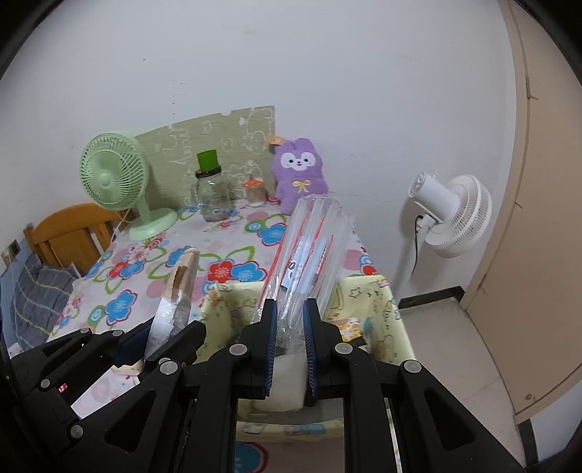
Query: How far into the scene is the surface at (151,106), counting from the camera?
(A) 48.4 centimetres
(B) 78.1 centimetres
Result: A
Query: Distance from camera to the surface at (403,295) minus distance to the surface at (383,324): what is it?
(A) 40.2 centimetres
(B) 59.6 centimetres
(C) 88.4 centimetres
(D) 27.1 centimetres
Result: C
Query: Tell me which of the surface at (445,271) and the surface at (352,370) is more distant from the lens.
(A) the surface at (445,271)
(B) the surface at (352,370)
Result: A
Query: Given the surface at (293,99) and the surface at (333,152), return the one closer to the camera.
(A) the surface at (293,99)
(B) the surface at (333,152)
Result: A
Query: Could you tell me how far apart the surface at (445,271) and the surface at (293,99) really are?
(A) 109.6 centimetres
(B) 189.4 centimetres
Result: A
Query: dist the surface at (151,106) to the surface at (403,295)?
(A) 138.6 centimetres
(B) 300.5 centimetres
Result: A
